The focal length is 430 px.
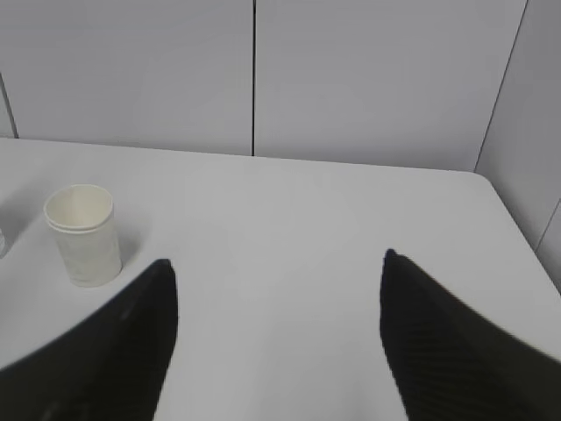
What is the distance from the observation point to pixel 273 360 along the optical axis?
1.302 feet

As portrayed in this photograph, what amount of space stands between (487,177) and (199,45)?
0.52 metres

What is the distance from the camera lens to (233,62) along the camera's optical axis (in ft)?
2.19

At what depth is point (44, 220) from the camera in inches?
21.49

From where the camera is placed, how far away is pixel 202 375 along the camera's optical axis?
1.248ft

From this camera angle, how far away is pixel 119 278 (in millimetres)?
472

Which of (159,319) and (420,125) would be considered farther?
(420,125)

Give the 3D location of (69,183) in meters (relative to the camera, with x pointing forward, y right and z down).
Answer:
(0.617, -0.303, -0.015)

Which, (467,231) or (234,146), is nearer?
(467,231)

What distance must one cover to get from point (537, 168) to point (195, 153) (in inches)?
20.18

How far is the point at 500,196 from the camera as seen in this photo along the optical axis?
2.269ft

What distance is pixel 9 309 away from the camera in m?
0.43

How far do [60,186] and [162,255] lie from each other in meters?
0.22

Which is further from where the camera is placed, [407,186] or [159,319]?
[407,186]

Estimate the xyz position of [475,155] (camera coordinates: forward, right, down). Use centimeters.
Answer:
(76.2, 34.0, -6.8)

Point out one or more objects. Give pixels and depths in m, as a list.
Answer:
- cup [83, 231]: 0.413 m

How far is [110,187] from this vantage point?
2.022 ft

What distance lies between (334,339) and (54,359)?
37.7 cm
